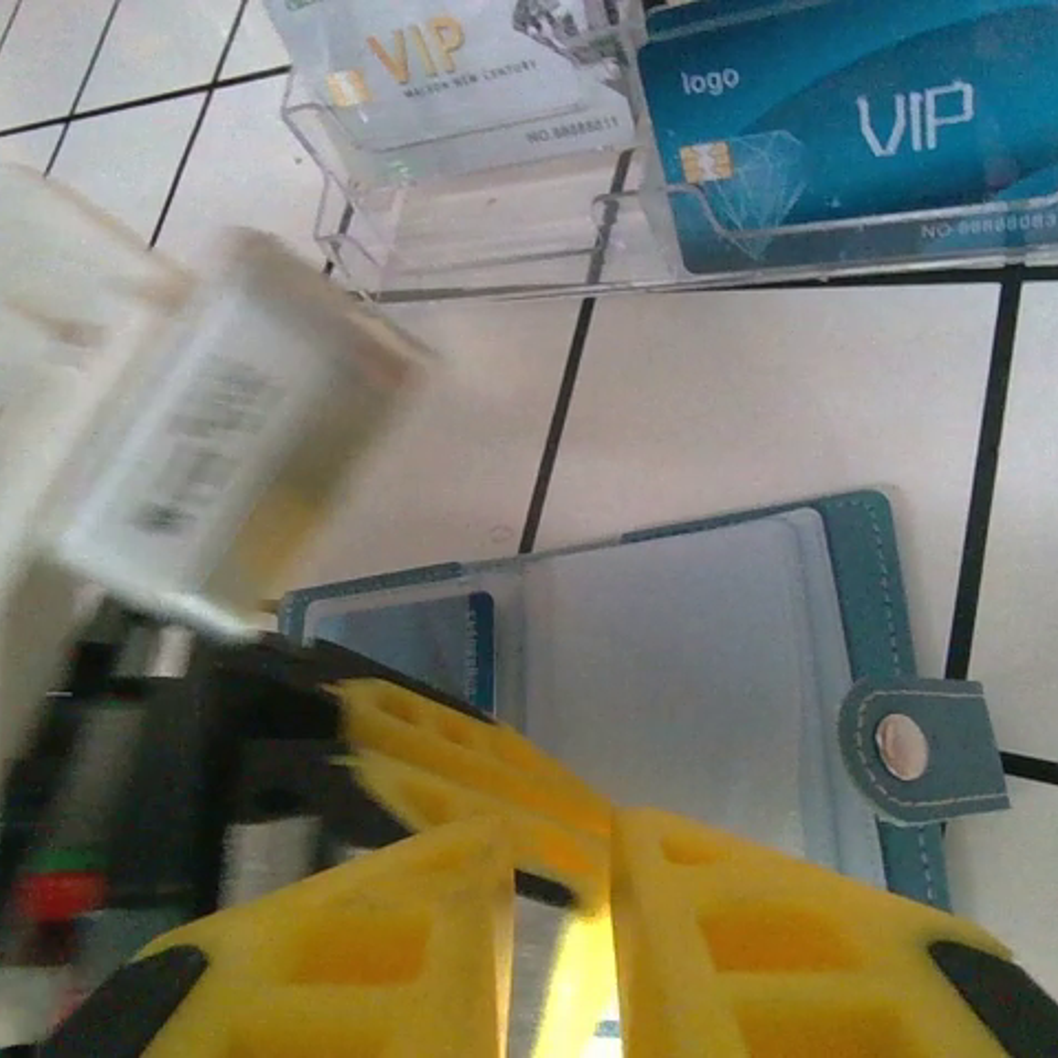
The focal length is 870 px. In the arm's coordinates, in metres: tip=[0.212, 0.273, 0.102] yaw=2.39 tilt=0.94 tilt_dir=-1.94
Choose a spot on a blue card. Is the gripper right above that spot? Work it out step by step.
Blue card: pixel (880, 124)
Going straight down, the gripper lands at: (775, 871)
Error right in the picture ≈ 0.045 m
Error up in the picture ≈ 0.138 m
Picture right, in the arm's axes = (cos(yaw), sin(yaw)) = (cos(2.39), sin(2.39)) = (-0.731, 0.683)
Picture up, in the arm's axes = (-sin(yaw), cos(yaw)) = (-0.683, -0.731)
Move = error right * picture right + error up * picture up = 0.045 * (-0.731, 0.683) + 0.138 * (-0.683, -0.731) = (-0.127, -0.070) m
Target = tip + move = (0.212, 0.273) + (-0.127, -0.070) = (0.085, 0.203) m
Distance to move = sqrt((-0.127)^2 + (-0.070)^2) = 0.145 m
Lined up (within 0.02 m)? 0.145 >= 0.02, so no
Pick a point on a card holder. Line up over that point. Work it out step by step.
Card holder: pixel (682, 664)
Going straight down, the gripper lands at: (775, 871)
Error right in the picture ≈ -0.013 m
Error up in the picture ≈ 0.041 m
Picture right, in the arm's axes = (cos(yaw), sin(yaw)) = (cos(2.39), sin(2.39)) = (-0.731, 0.683)
Picture up, in the arm's axes = (-sin(yaw), cos(yaw)) = (-0.683, -0.731)
Move = error right * picture right + error up * picture up = -0.013 * (-0.731, 0.683) + 0.041 * (-0.683, -0.731) = (-0.019, -0.039) m
Target = tip + move = (0.212, 0.273) + (-0.019, -0.039) = (0.193, 0.234) m
Distance to move = sqrt((-0.019)^2 + (-0.039)^2) = 0.043 m
Lined up already (within 0.02 m)? 0.043 >= 0.02, so no
